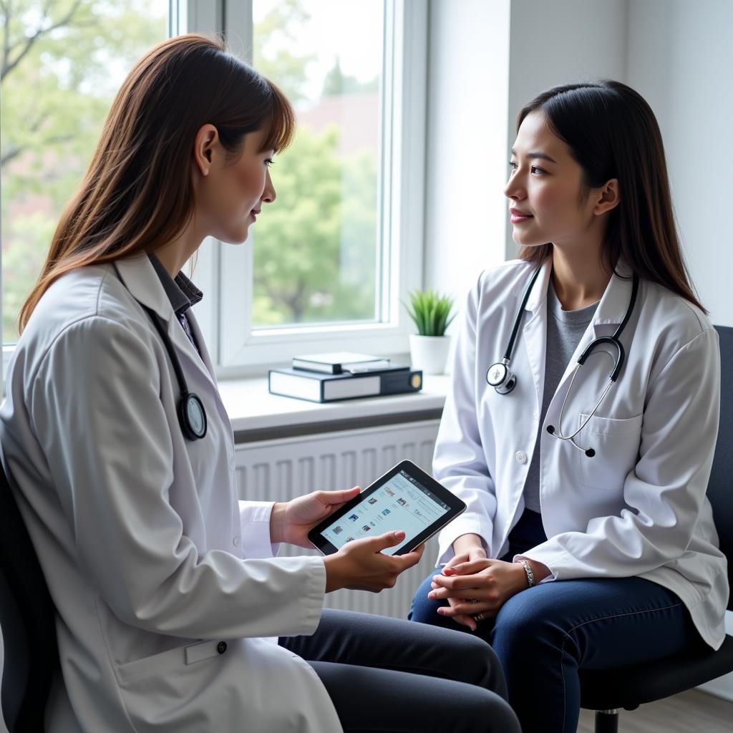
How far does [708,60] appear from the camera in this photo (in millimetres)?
2342

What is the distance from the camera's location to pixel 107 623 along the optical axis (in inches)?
41.0

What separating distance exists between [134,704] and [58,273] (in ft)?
1.69

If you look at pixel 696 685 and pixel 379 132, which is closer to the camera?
pixel 696 685

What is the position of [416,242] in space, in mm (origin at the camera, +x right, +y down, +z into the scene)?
(148, -365, 2703)

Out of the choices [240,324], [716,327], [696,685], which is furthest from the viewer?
[240,324]

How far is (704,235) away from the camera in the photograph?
7.82ft

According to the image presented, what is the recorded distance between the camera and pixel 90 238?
1.16 meters

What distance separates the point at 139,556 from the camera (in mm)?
1004

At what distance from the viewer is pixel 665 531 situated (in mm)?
1534

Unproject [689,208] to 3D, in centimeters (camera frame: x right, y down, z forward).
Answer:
(85, -41, 241)

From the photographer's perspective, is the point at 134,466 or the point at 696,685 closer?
the point at 134,466

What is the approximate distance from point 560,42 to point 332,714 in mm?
1943

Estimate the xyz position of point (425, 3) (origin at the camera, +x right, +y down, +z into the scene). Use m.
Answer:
(0.17, -1.02, 2.59)

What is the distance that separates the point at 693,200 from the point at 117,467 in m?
1.88

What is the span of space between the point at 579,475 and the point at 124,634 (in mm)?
879

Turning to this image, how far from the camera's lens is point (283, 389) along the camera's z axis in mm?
2215

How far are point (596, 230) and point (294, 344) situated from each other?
39.1 inches

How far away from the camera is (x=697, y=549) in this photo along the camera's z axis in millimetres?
1627

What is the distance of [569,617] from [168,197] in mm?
875

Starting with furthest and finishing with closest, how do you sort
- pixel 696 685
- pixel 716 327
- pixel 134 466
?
pixel 716 327 → pixel 696 685 → pixel 134 466

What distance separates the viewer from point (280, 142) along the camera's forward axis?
4.21 ft

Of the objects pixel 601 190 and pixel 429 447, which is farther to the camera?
pixel 429 447
